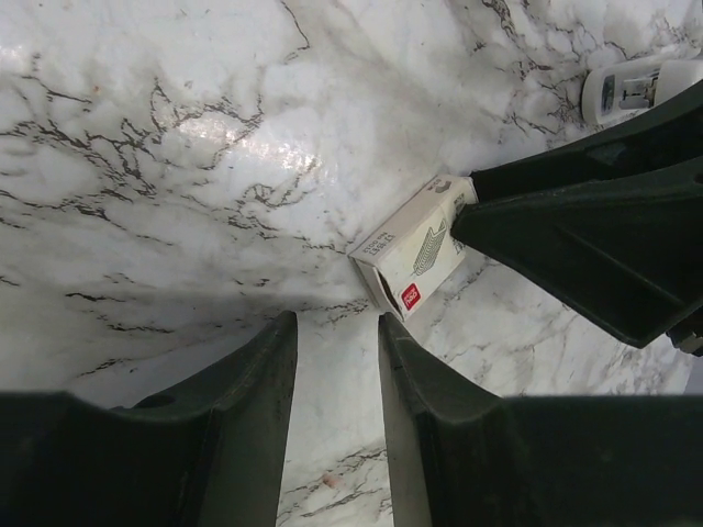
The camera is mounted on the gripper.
Operator: Is the white staple box seen at (416, 250) out past 0.4 m from the camera? Write 1 for yes and 0 for no.
Robot: 0
Operator: From the white staple box seen at (416, 250), how far is the marble bench seen at (164, 133)?
Robot: Estimated: 0.093 m.
Operator: Depth ordering question: the marble bench seen at (164, 133) in front of the spot at pixel (648, 266) relative to the camera? Write 1 for yes and 0 for no.
Robot: 1
Operator: What's the camera depth reading for the spot at pixel (469, 149)?
Robot: About 0.189 m from the camera.
Operator: Need the closer of the spot at pixel (180, 139) and the spot at pixel (646, 222) to the camera.
Robot: The spot at pixel (180, 139), I think.
